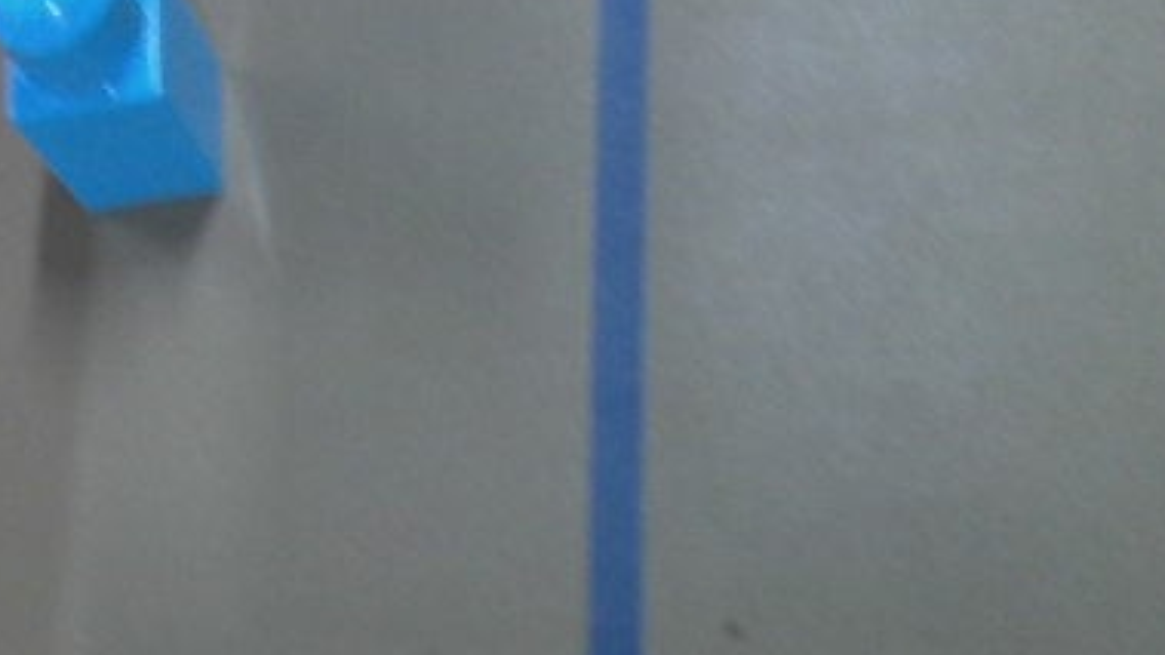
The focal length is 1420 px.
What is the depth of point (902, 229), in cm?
26.0
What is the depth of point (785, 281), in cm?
26.2
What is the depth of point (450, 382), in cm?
27.1
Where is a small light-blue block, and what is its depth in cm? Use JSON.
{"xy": [112, 69], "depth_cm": 26.2}
